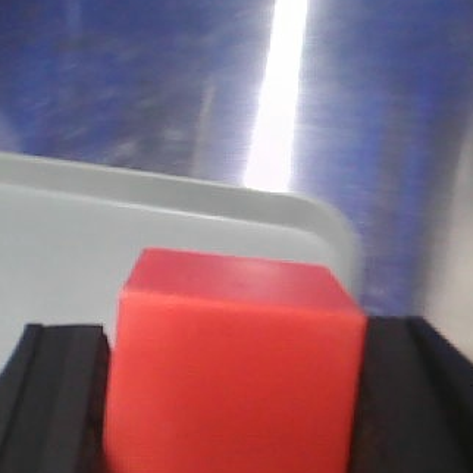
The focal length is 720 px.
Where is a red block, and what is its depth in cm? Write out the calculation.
Pixel: (234, 370)
Edges: (109, 385), (352, 412)
Size in pixels = sqrt((352 - 109)^2 + (412 - 385)^2) = 244 px
True size: about 3.2 cm
Distance from the camera = focal length * true size / size in pixels = 720 * 3.2 / 244 = 9.4 cm
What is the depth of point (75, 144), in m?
0.383
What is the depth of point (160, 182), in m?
0.343
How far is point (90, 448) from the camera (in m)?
0.089
